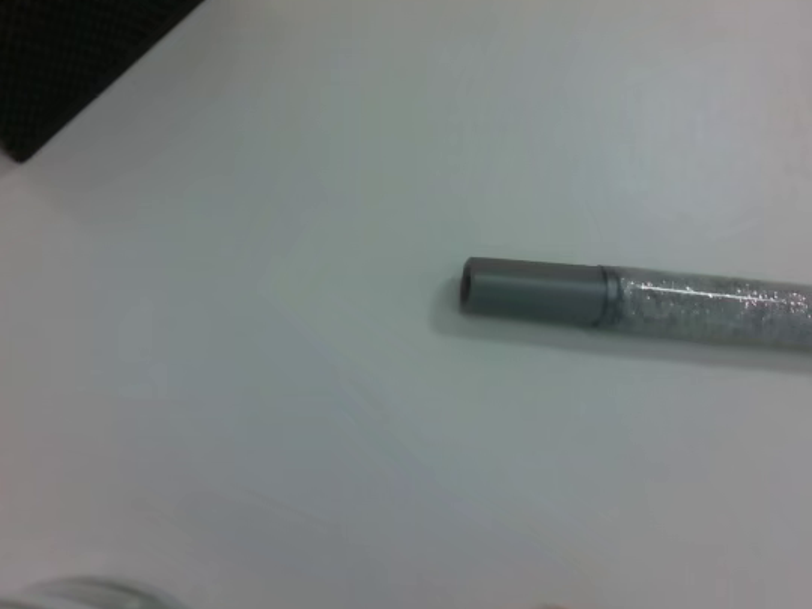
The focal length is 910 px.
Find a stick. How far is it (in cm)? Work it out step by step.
Pixel: (632, 298)
Edges: (633, 336), (639, 270)
Apparent size = √((639 − 633)² + (336 − 270)²) = 66 px
Physical size ≈ 1.5 cm
Distance = focal length × physical size / apparent size = 910 × 1.5 / 66 = 20.7 cm
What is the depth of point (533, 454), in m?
0.204
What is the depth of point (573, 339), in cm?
21.3
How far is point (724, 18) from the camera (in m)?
0.243
